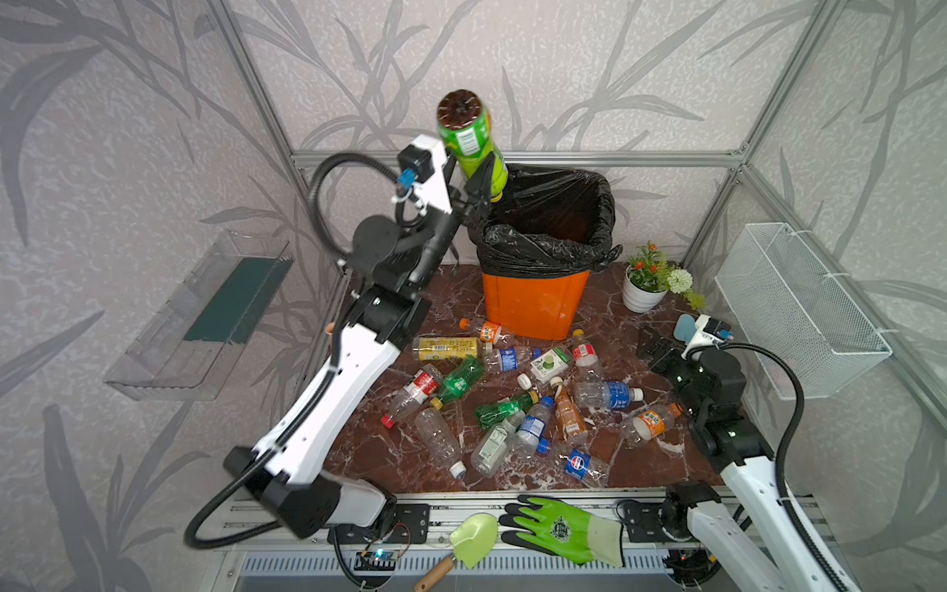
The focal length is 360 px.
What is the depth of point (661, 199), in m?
1.090
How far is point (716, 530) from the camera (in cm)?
58.6
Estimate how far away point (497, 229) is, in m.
0.743
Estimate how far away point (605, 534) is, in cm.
73.2
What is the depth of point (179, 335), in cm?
65.4
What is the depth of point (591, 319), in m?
1.091
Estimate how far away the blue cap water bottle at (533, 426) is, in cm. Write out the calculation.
True size ≈ 16.2 cm
Endpoints: (518, 455), (548, 396)
Size in pixels = √((548 − 518)² + (455 − 396)²) = 66 px
Depth = focal length × true size ÷ size in pixels = 360 × 16.2 ÷ 66 = 88.4 cm
